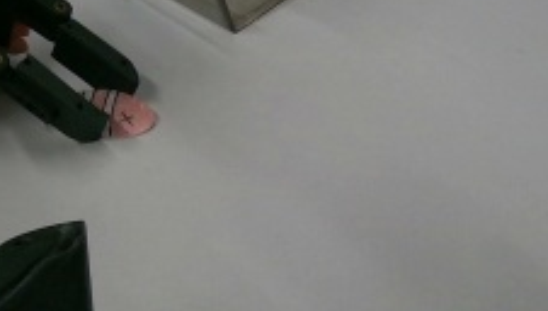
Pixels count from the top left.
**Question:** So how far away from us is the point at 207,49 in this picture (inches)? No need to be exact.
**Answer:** 11 in

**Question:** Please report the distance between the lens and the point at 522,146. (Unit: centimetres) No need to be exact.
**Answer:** 19 cm

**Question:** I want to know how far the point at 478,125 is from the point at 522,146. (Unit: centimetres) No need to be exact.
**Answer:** 2 cm

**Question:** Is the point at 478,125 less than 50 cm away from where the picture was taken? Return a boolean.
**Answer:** true

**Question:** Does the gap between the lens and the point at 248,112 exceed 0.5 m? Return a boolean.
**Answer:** false

